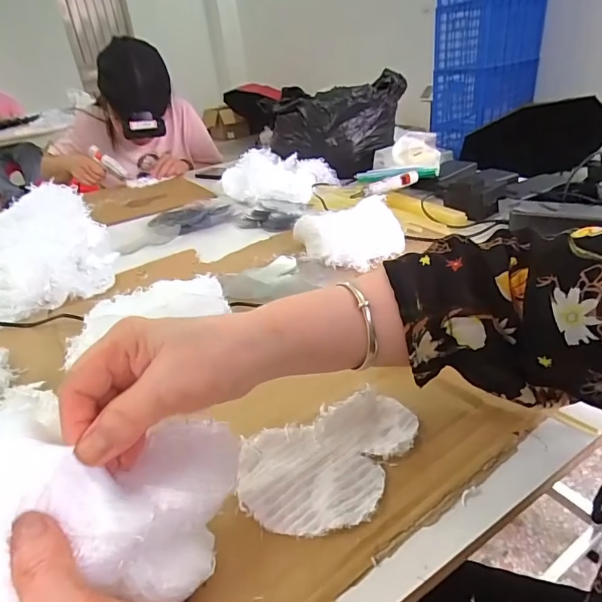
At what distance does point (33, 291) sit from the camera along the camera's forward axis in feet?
1.965

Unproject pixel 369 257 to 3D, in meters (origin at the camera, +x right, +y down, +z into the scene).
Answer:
(0.096, -0.061, 0.619)

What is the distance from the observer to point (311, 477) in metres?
0.309

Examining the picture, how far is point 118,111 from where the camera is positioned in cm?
123.0

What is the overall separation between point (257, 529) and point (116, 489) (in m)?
0.103

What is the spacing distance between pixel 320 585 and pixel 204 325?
0.166m

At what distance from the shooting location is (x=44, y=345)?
54.6 cm

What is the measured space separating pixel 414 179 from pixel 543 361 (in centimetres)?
60.5

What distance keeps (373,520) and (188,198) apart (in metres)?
1.037

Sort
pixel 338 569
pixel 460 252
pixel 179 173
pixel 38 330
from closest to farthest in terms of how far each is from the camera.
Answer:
pixel 338 569 < pixel 460 252 < pixel 38 330 < pixel 179 173

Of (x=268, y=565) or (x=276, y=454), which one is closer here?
(x=268, y=565)

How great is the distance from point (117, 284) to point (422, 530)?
538 mm

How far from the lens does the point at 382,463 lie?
0.317 meters

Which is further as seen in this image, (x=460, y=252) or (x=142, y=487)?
(x=460, y=252)

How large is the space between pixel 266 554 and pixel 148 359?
0.143m

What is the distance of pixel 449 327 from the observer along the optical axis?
0.290 m

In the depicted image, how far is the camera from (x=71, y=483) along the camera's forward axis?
217 mm

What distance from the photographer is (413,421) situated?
34.0 centimetres

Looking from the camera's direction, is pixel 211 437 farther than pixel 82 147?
No

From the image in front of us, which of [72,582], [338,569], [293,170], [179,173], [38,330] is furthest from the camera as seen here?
[179,173]

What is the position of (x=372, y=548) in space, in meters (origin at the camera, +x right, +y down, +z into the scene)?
(0.044, 0.153, 0.271)

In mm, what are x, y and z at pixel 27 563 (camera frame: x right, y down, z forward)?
(-118, 113, 189)

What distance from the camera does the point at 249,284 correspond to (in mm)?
595
